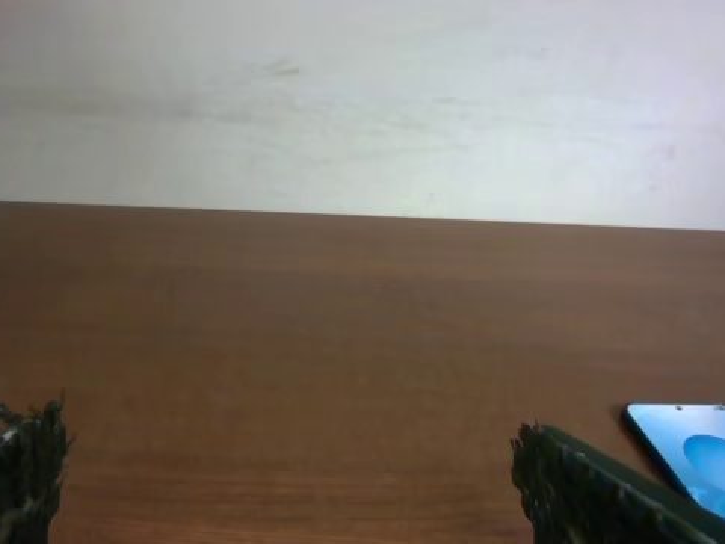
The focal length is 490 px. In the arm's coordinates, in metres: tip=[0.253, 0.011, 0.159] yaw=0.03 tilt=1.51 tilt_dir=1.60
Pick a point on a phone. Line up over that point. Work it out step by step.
Phone: at (716, 460)
Spot straight below the gripper: below the picture
Gap right in the picture ≈ 0.255 m
Gap up in the picture ≈ 0.137 m
Picture right, in the arm's axes = (cos(yaw), sin(yaw)) = (cos(0.03), sin(0.03)) = (1.000, 0.030)
Picture up, in the arm's axes = (-sin(yaw), cos(yaw)) = (-0.030, 1.000)
Move = gap right · picture right + gap up · picture up = 0.255 · (1.000, 0.030) + 0.137 · (-0.030, 1.000) = (0.251, 0.145) m
Goal = tip + move = (0.253, 0.011) + (0.251, 0.145) = (0.504, 0.156) m
Distance to move = √(0.251² + 0.145²) = 0.290 m
Lined up already (within 0.02 m)? 0.290 ≥ 0.02, so no
